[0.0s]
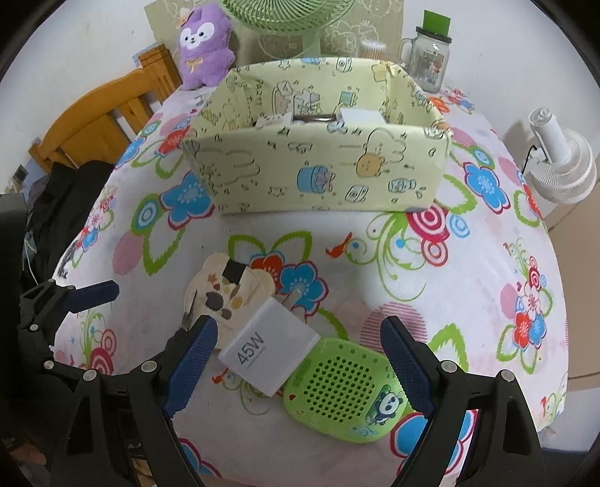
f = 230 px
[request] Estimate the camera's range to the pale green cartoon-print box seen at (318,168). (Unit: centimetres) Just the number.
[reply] 15.8
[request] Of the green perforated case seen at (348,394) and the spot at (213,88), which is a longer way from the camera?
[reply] spot at (213,88)
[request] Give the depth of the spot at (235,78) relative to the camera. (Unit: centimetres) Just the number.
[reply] 19.8
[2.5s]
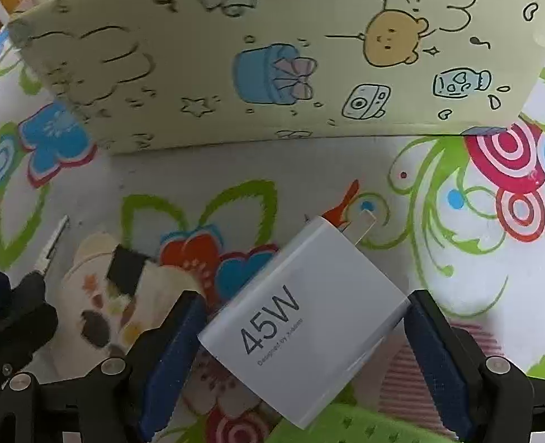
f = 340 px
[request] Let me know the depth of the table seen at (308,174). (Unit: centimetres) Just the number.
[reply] 15.2
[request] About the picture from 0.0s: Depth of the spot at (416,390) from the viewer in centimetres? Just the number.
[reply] 6.8
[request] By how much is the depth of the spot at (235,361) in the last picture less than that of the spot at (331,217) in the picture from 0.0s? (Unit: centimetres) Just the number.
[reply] 11.6
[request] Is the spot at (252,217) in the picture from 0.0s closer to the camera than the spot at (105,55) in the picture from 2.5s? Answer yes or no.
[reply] no
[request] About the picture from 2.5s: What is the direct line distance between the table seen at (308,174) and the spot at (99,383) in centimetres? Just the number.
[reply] 11.7
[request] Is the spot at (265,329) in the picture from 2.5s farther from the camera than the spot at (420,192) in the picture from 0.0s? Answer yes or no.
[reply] no
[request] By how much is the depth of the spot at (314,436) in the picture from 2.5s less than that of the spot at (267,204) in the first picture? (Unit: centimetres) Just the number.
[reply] 9.4
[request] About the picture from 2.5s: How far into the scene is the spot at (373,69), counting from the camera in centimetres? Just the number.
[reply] 10.5
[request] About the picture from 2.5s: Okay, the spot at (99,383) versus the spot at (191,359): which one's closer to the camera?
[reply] spot at (99,383)
